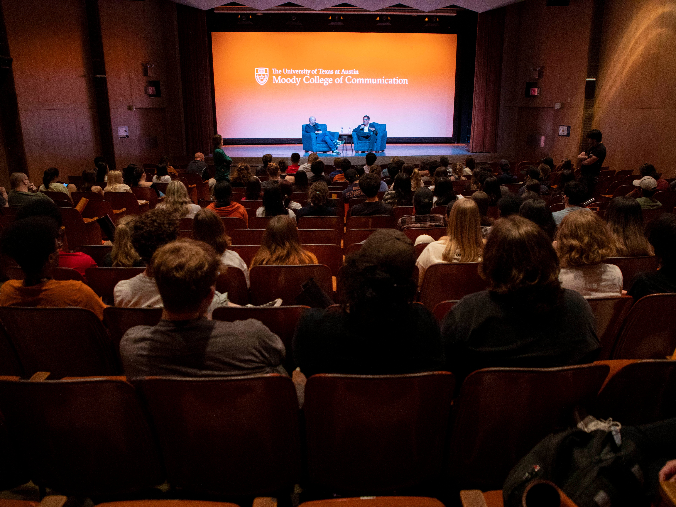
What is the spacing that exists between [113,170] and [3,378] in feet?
29.6

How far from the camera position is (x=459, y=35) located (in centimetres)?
1442

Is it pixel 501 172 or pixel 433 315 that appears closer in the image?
pixel 433 315

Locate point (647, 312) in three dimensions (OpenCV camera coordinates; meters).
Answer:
(1.46, 0.28, 2.26)

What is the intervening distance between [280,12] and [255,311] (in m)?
13.4

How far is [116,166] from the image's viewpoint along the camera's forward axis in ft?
35.5

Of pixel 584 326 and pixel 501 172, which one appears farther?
pixel 501 172

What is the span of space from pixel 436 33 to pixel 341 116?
3683 millimetres

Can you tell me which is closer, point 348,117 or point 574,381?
point 574,381

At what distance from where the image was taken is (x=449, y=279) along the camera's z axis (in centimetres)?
287

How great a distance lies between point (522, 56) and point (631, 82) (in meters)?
4.55

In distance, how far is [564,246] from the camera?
99.2 inches

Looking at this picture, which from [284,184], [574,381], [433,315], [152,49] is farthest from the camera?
[152,49]

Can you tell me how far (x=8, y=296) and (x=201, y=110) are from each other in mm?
12438

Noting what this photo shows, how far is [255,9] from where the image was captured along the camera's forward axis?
13.3 m

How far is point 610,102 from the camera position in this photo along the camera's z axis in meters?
10.6

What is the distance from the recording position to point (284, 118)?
1446 centimetres

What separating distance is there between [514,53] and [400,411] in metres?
14.9

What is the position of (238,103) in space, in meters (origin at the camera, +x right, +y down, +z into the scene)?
(-2.92, -4.40, 14.32)

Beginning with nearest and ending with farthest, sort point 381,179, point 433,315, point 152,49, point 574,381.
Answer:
point 574,381, point 433,315, point 381,179, point 152,49

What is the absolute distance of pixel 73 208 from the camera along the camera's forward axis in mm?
5101

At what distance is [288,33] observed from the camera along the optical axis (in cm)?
1381

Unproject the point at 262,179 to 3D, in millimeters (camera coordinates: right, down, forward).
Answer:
(-1322, -1310, 8594)
